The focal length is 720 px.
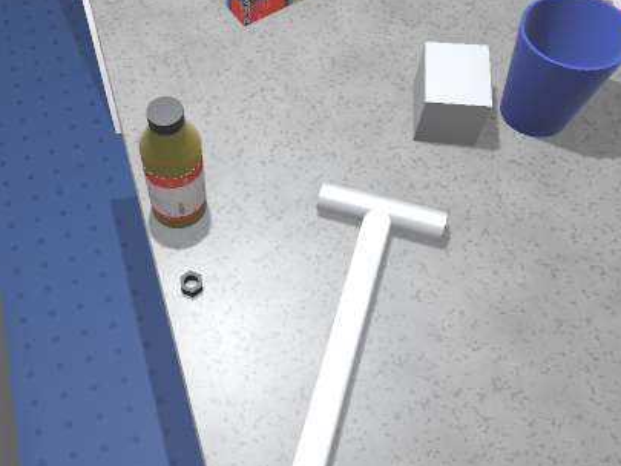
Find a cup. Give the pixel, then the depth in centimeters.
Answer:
(565, 39), 73.0 centimeters

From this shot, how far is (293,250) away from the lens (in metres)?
0.666

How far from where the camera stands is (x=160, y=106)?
563 millimetres

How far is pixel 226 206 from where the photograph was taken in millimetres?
685

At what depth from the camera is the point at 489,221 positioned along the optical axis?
27.43 inches

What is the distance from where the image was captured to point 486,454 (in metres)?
0.590

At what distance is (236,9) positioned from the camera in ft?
2.620

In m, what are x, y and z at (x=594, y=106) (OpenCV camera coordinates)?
(0.270, -0.124, 0.773)

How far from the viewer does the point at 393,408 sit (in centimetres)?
60.1

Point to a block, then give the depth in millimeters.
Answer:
(451, 94), 694 millimeters

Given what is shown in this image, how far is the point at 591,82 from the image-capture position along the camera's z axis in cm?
66.8

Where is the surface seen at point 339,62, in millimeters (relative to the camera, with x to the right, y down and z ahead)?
(28, -182, 785)

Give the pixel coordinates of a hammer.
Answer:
(350, 322)
